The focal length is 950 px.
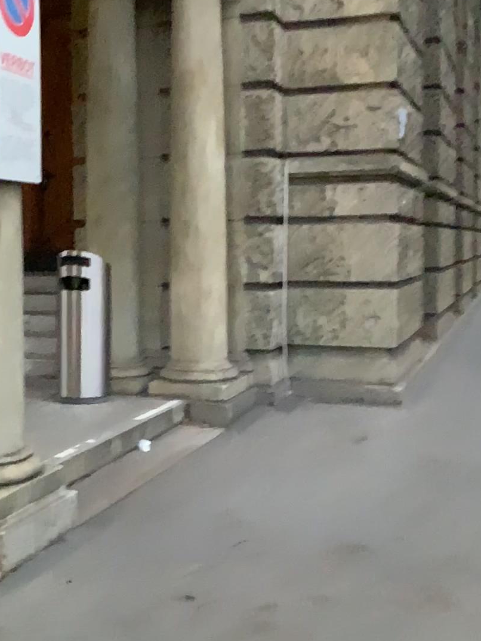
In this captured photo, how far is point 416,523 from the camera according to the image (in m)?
4.38

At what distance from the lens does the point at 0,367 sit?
12.8ft

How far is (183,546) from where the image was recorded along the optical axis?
13.4ft

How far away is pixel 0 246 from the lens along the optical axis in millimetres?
3835

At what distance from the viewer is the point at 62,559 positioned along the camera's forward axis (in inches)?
152

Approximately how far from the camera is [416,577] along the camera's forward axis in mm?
3785

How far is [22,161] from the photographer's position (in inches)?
151

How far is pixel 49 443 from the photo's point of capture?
4.32 m

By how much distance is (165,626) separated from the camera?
328 centimetres
